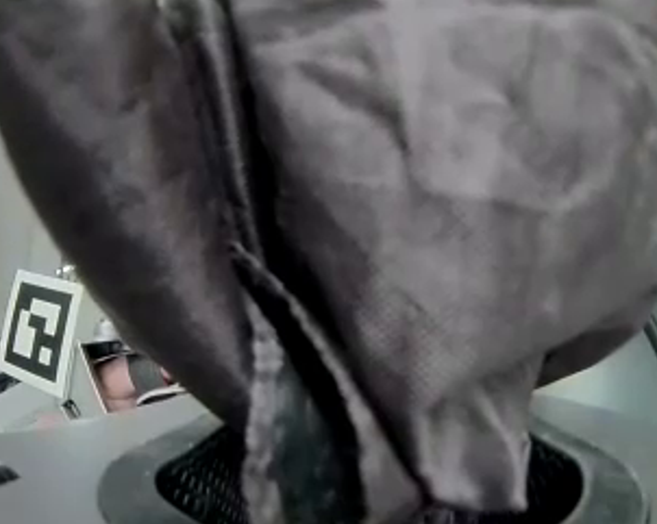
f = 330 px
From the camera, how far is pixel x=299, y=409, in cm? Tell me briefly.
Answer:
Pixel x=299, y=409 appears at a camera distance of 6.7cm.
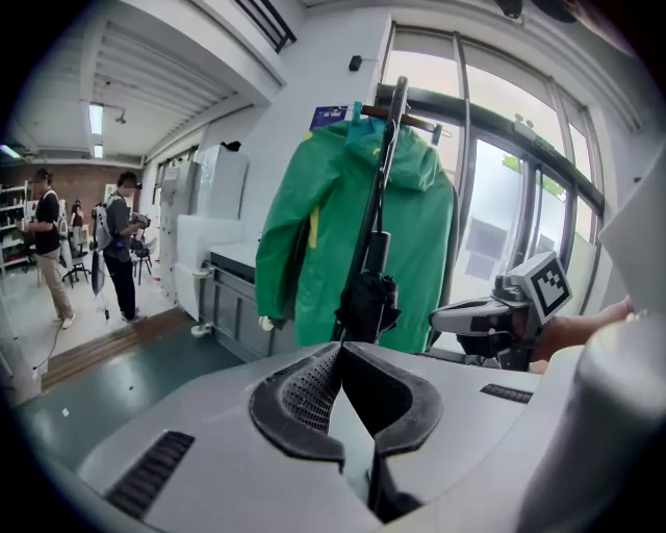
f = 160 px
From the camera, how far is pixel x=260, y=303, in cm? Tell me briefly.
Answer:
Pixel x=260, y=303 appears at a camera distance of 47.4cm.
